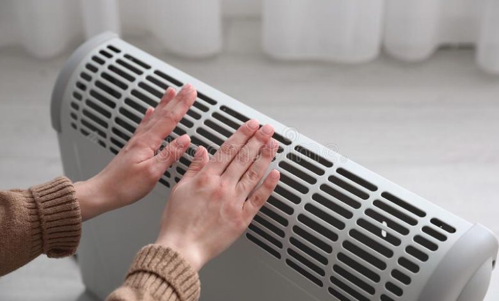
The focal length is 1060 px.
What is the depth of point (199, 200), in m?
1.074
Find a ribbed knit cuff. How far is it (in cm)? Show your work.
Position in the image: (55, 218)
Edge pixels: (54, 179), (57, 257)
Size in pixels = sqrt((57 - 54)**2 + (257 - 179)**2) = 78 px
True size ~ 8.3 cm
Depth = focal length * true size / size in pixels = 1060 * 8.3 / 78 = 112.8 cm
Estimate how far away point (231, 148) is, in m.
1.104
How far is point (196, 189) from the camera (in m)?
1.081
